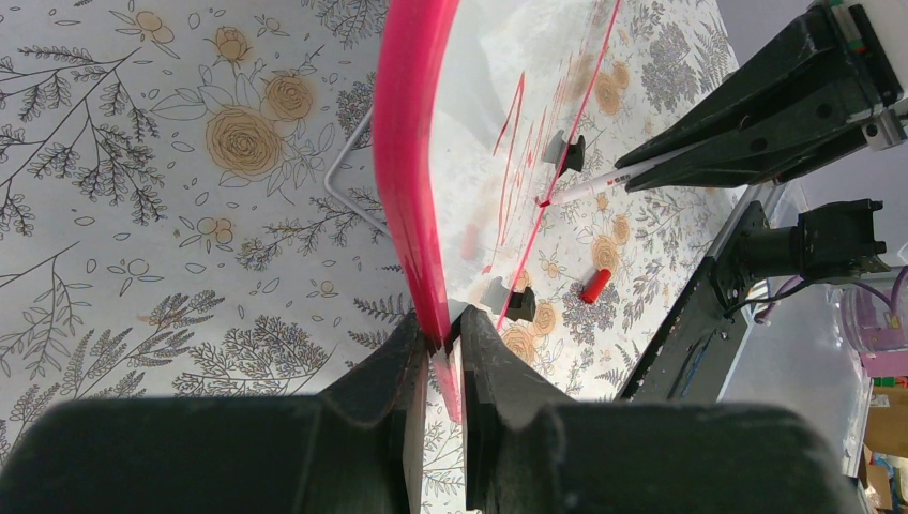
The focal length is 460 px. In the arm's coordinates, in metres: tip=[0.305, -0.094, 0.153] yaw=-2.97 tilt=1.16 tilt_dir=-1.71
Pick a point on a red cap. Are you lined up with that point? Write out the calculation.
Red cap: pixel (596, 284)
Going straight down, the gripper lands at: (307, 331)
Gap right in the picture ≈ 0.260 m
Gap up in the picture ≈ 0.048 m
Picture right, in the arm's axes = (cos(yaw), sin(yaw)) = (cos(-2.97), sin(-2.97)) = (-0.985, -0.171)
Picture up, in the arm's axes = (-sin(yaw), cos(yaw)) = (0.171, -0.985)
Move = gap right × picture right + gap up × picture up = 0.260 × (-0.985, -0.171) + 0.048 × (0.171, -0.985) = (-0.248, -0.092) m
Goal = tip + move = (0.305, -0.094) + (-0.248, -0.092) = (0.057, -0.186) m
Distance to move = √((-0.248)² + (-0.092)²) = 0.265 m
Lined up (within 0.02 m)? 0.265 ≥ 0.02, so no
